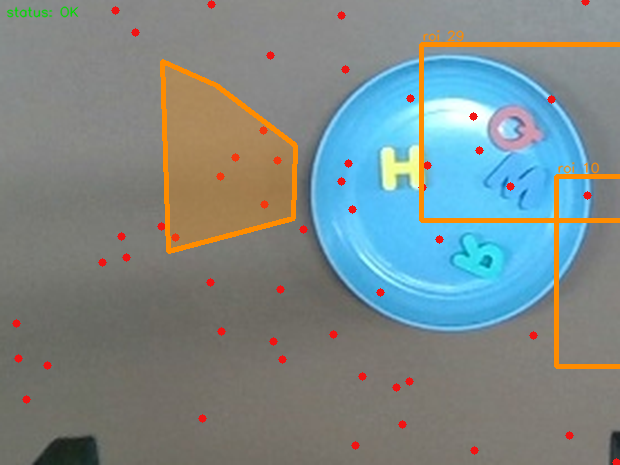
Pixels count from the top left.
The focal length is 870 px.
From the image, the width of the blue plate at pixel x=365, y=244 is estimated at 20 cm.
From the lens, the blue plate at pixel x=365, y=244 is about 64 cm away.
